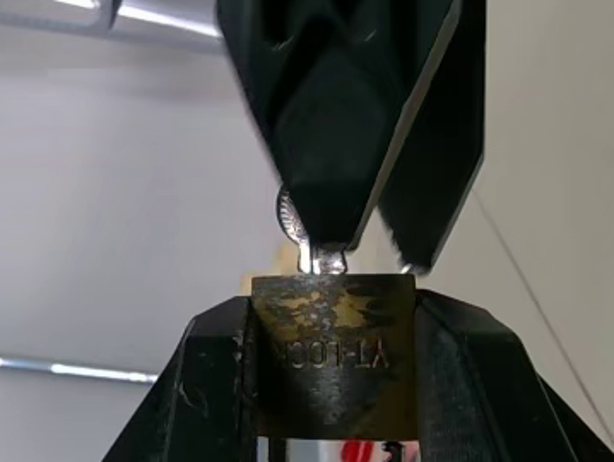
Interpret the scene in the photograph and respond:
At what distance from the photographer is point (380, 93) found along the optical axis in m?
0.089

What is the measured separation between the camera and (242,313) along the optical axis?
0.294 feet

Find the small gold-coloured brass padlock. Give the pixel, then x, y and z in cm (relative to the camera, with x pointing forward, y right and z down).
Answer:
[332, 377], at (9.4, 0.3, 2.0)

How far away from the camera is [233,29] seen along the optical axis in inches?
3.54

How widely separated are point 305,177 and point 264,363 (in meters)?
0.027

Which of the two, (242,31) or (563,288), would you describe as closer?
(242,31)

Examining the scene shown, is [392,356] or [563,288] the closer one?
[392,356]

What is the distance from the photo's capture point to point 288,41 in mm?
87

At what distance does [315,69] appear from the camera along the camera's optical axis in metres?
0.088

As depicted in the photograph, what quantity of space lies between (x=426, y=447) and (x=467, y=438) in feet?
0.063

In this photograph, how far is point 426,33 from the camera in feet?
0.282

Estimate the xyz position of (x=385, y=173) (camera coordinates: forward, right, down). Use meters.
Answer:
(0.099, 0.011, -0.008)

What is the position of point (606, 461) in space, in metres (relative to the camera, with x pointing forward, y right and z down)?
(0.065, 0.029, 0.022)

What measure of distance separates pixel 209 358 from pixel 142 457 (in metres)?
0.014

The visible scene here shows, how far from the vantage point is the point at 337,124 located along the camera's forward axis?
9.2 centimetres

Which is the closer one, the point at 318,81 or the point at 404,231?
the point at 318,81

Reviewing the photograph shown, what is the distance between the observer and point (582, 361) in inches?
13.25

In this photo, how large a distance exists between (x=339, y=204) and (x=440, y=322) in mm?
25

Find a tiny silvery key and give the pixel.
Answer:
[324, 262]
